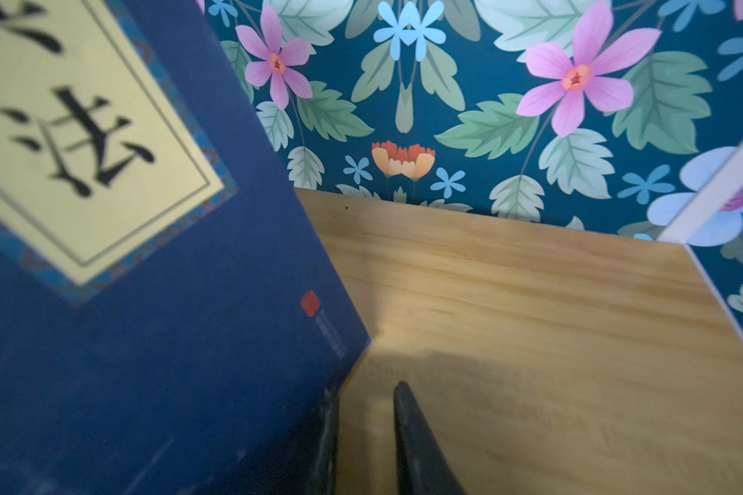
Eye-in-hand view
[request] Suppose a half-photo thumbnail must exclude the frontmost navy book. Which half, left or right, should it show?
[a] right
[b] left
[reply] a
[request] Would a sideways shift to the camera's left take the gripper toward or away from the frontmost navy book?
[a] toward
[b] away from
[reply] a
